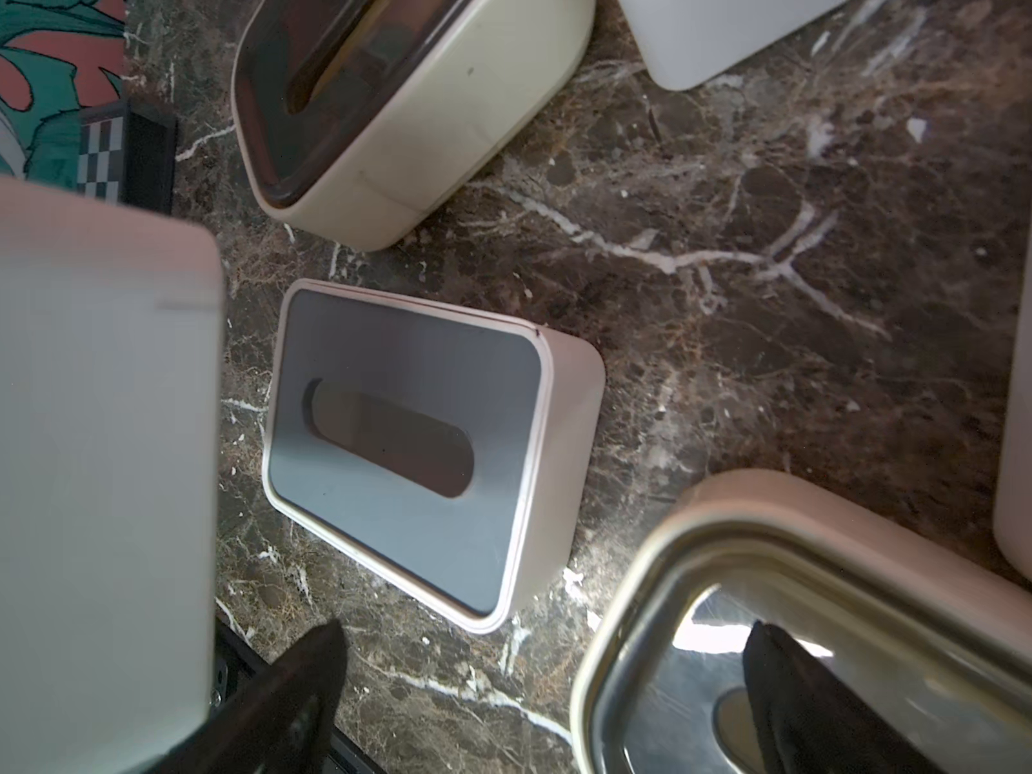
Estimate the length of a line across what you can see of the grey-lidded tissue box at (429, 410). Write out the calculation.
Real span ~ 12.3 cm
Endpoints: (394, 584), (451, 306)
Span in pixels = sqrt((451 - 394)**2 + (584 - 306)**2) = 284 px
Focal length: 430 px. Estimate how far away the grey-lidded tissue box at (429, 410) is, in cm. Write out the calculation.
Distance = focal length * real span / span in pixels = 430 * 12.3 / 284 = 18.6 cm
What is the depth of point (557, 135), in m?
0.229
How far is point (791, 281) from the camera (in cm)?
17.8
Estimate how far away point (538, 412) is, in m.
0.166
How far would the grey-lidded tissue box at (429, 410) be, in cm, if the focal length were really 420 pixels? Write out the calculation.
Distance = focal length * real span / span in pixels = 420 * 12.3 / 284 = 18.2 cm
